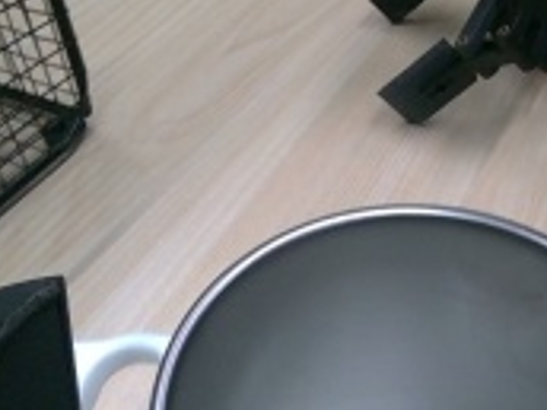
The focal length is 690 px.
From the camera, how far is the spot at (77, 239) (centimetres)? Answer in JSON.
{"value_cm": 28.6}
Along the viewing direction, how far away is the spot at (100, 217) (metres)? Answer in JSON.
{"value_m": 0.295}
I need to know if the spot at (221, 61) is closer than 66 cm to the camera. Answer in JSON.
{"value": true}
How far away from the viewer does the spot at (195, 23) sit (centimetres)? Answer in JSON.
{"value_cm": 41.0}
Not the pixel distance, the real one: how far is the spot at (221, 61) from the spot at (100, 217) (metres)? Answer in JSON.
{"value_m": 0.124}
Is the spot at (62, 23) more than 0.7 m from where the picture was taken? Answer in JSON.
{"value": false}
